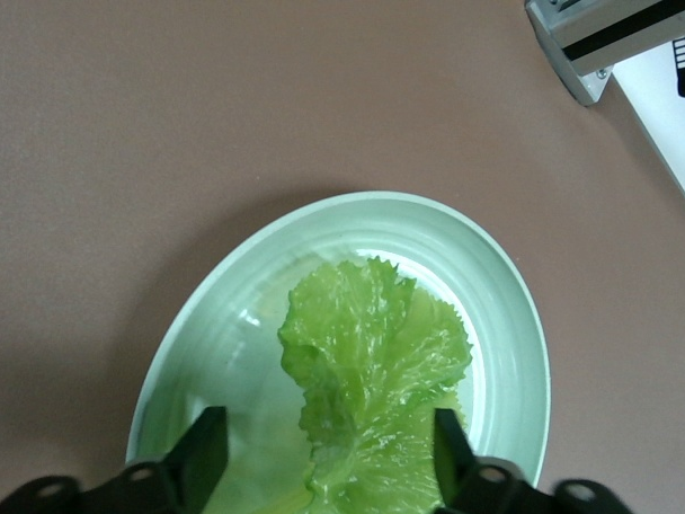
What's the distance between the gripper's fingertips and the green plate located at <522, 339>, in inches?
4.5 in

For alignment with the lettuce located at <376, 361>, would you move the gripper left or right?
Right

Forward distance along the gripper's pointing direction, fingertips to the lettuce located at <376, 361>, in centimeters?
1.8 cm

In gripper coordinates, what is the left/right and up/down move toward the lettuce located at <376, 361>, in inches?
Right by 0.7 in, up by 1.0 in

